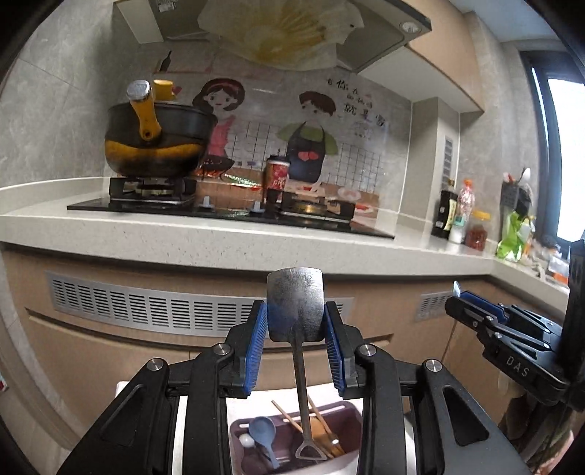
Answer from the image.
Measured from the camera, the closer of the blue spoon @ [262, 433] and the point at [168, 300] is the blue spoon @ [262, 433].
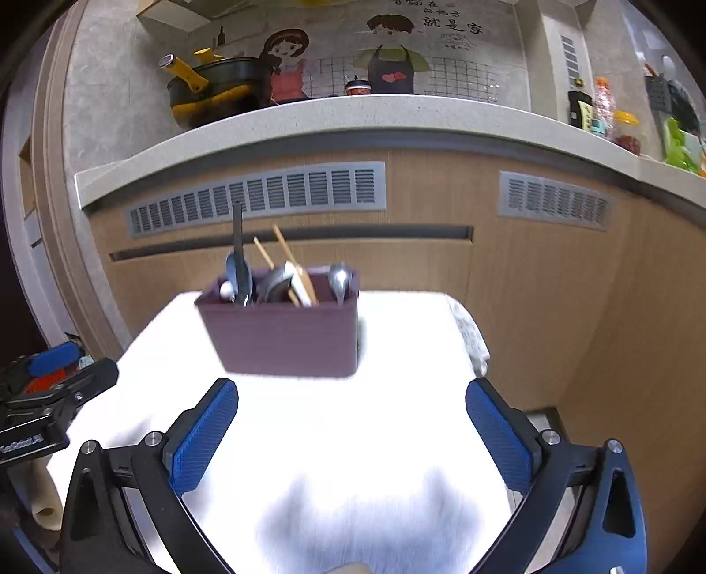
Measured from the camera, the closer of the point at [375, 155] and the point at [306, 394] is the point at [306, 394].
